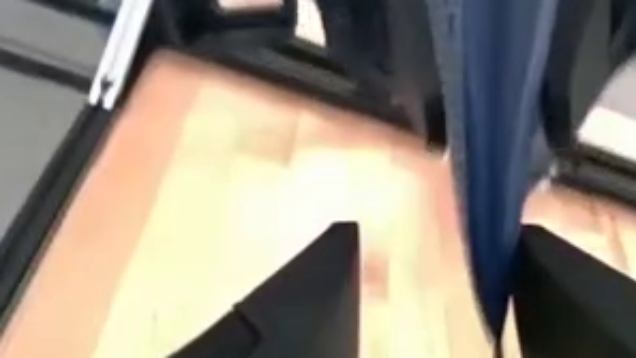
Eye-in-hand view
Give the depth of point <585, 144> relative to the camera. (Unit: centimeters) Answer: ~77.4 cm.
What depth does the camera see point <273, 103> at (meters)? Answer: ~0.656 m.
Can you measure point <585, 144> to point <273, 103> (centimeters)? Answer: ~36.9 cm.
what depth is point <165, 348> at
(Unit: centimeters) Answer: ~44.3 cm.
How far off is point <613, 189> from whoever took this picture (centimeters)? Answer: ~72.5 cm.
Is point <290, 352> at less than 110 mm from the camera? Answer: Yes.
